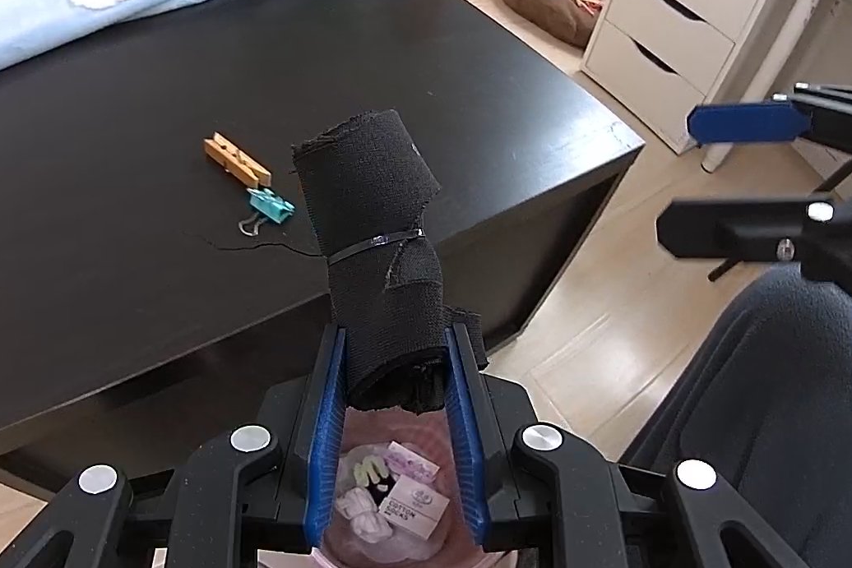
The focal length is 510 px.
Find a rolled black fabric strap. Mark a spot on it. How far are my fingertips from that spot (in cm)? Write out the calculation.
Where the fingertips would meet: at (395, 350), depth ≈ 13.1 cm
Rolled black fabric strap: at (378, 230), depth ≈ 12.2 cm
Ahead = object depth - fingertip depth = 12.2 - 13.1 = -0.9 cm
Right of the fingertips ≈ -0.4 cm
Down from the fingertips ≈ -3.2 cm
Distance = √(ahead² + right² + down²) = √((-0.9)² + (-0.4)² + (-3.2)²) = 3.3 cm
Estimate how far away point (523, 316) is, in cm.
65.5
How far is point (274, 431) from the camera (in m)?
0.083
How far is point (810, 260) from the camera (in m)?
0.095
